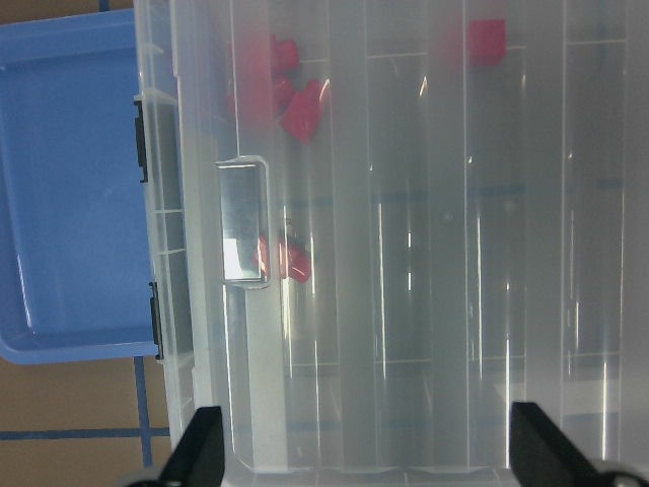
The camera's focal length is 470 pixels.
Depth reading at the surface at (x=73, y=239) in cm?

Approximately 48.4 cm.

Depth reading at the surface at (x=40, y=470) in cm?

Approximately 51.5 cm.

Depth reading at the surface at (x=61, y=322) in cm?

Approximately 49.3 cm.

Depth reading at the surface at (x=106, y=202) in cm?

Approximately 47.8 cm.

Depth reading at the surface at (x=43, y=417) in cm?

Approximately 50.7 cm.

